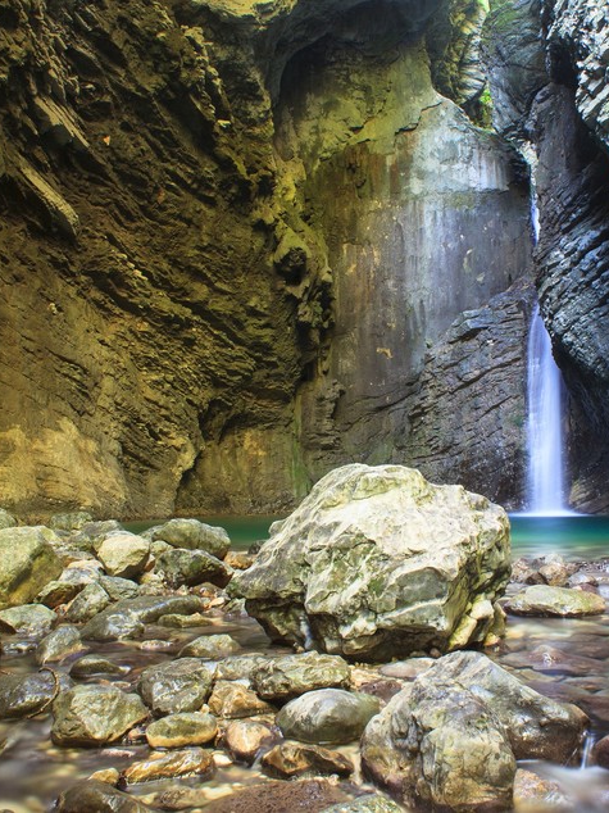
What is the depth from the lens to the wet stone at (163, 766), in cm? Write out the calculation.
Edges: (122, 771), (214, 760)
Real size parallel to the image plane ≈ 38.7 cm
Apparent size = sqrt((214 - 122)^2 + (771 - 760)^2) = 93 px
Focal length ≈ 650 px
Distance = focal length * real size / apparent size = 650 * 38.7 / 93 = 270.5 cm
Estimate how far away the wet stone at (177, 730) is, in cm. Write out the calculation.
Edges: (145, 735), (218, 725)
Real size parallel to the image plane ≈ 33.8 cm
Apparent size = sqrt((218 - 145)^2 + (735 - 725)^2) = 74 px
Distance = focal length * real size / apparent size = 650 * 33.8 / 74 = 296.9 cm
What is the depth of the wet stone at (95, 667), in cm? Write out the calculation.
Edges: (69, 671), (126, 668)
Real size parallel to the image plane ≈ 35.4 cm
Apparent size = sqrt((126 - 69)^2 + (671 - 668)^2) = 57 px
Distance = focal length * real size / apparent size = 650 * 35.4 / 57 = 403.7 cm
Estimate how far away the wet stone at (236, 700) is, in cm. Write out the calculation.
Edges: (207, 707), (273, 708)
Real size parallel to the image plane ≈ 33.8 cm
Apparent size = sqrt((273 - 207)^2 + (708 - 707)^2) = 66 px
Distance = focal length * real size / apparent size = 650 * 33.8 / 66 = 332.9 cm
